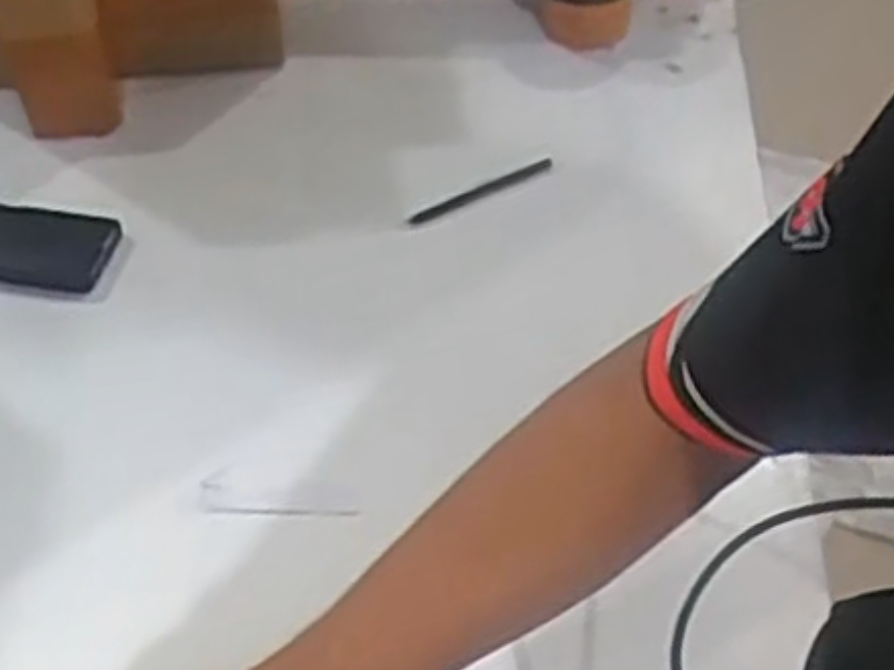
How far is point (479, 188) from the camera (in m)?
1.02
